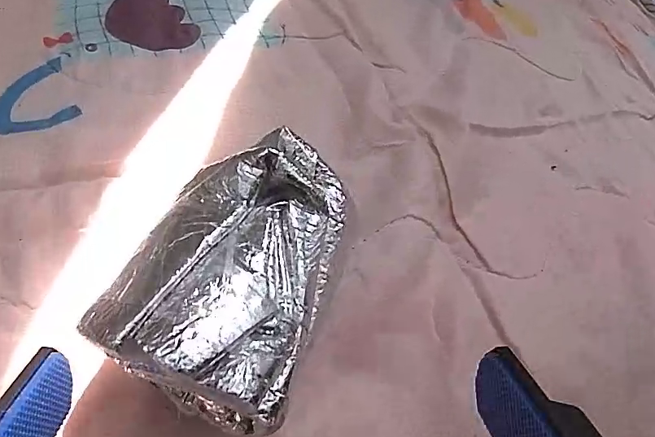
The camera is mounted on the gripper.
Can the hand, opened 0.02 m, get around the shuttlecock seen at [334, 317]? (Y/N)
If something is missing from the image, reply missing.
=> missing
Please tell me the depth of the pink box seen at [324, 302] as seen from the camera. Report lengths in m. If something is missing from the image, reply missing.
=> missing
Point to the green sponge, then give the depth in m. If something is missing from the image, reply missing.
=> missing
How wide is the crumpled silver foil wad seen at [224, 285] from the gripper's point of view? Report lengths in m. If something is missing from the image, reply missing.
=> 0.046
